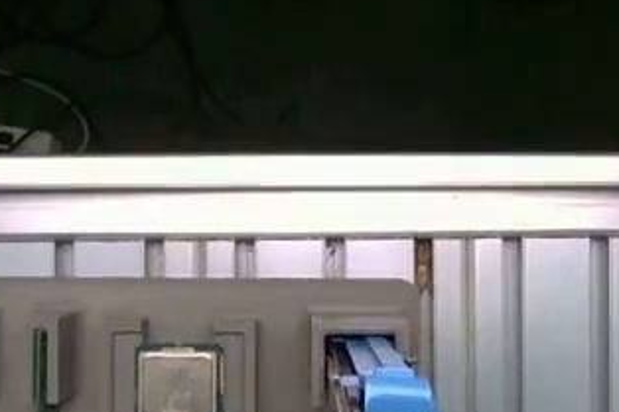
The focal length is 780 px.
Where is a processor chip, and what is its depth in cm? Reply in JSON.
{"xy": [178, 377], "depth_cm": 32.4}
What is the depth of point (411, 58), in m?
1.189
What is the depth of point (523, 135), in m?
1.198
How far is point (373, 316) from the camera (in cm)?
32.8
